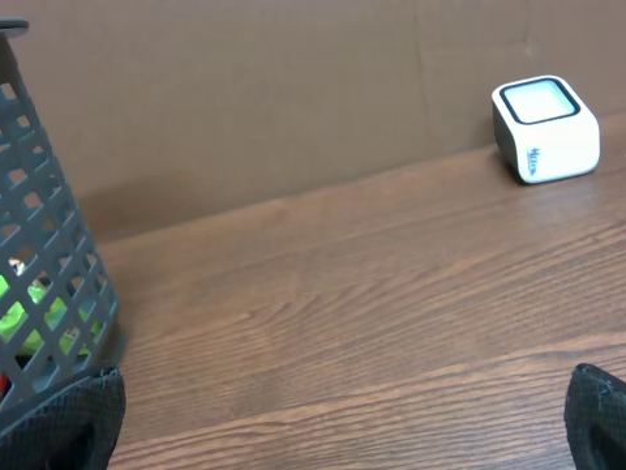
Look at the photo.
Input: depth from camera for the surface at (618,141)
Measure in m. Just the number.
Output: 0.506
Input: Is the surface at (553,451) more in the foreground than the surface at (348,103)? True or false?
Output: True
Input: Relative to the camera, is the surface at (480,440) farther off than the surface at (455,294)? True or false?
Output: False
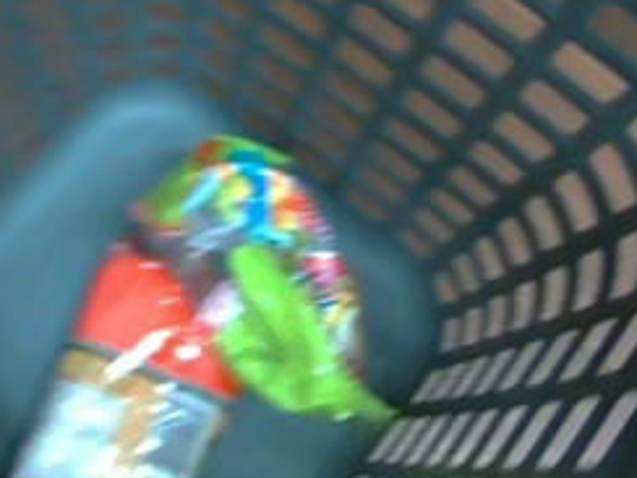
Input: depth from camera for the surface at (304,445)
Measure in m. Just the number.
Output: 0.435
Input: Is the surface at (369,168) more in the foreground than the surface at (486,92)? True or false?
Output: False
